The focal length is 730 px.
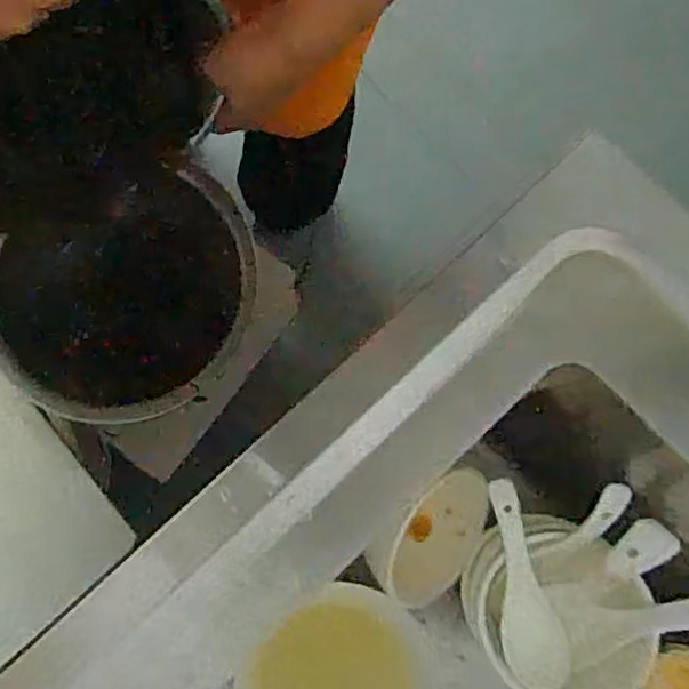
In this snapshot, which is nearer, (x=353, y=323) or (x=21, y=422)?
(x=21, y=422)

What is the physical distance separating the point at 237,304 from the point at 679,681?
0.464 m

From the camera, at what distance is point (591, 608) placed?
53.1 centimetres

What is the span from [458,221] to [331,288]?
0.746ft

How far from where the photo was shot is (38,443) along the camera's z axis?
786 mm

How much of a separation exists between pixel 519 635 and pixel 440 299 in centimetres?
67.8

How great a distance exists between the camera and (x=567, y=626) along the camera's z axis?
53.4 cm

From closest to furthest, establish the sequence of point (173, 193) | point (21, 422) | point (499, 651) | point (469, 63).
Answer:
point (499, 651) → point (173, 193) → point (21, 422) → point (469, 63)

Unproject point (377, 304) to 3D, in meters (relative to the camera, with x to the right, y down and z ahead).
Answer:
(0.047, -0.067, 1.163)

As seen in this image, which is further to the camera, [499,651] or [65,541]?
[65,541]

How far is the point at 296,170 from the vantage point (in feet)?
3.504

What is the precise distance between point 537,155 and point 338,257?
34.9 cm

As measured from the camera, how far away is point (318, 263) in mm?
1164

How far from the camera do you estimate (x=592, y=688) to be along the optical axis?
0.527 m

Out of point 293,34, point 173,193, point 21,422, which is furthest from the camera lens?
point 21,422

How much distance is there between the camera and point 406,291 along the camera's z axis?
116.3cm

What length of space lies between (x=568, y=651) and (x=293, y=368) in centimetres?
65.5

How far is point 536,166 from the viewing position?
118.1cm

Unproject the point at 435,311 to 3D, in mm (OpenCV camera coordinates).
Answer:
(134, -56, 1158)

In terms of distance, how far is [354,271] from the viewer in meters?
1.168

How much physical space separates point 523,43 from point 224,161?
2.125 feet

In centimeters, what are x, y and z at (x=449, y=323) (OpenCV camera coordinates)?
(15.3, -3.7, 115.3)

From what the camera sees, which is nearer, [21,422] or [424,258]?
[21,422]
